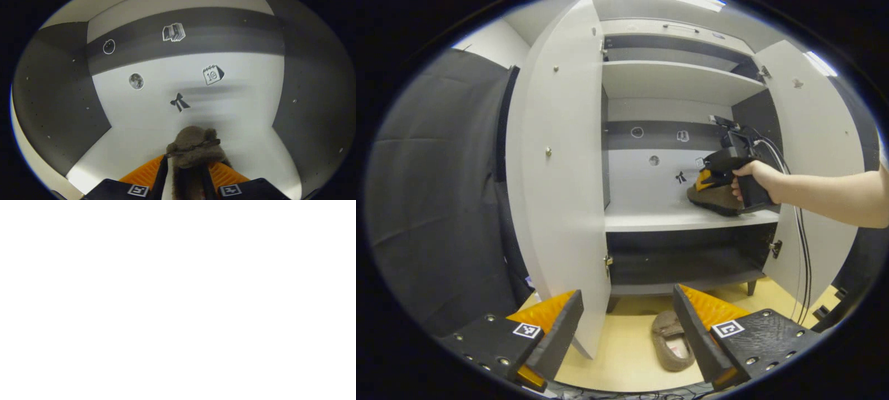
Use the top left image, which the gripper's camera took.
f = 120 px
What's the camera depth reading for the spot at pixel column 261, row 91? Roughly is fine.
The camera is 0.20 meters from the spot at pixel column 261, row 91.
Please identify which of the brown fuzzy shoe at pixel column 192, row 155 and the spot at pixel column 124, row 33 is nearest the camera.
It's the brown fuzzy shoe at pixel column 192, row 155.
between the spot at pixel column 259, row 145 and the spot at pixel column 137, row 127 which is further from camera
I'd go with the spot at pixel column 137, row 127.
What's the distance between the brown fuzzy shoe at pixel column 192, row 155 and the spot at pixel column 259, row 145? Roughly is fine.
Best guess: 0.17 meters.
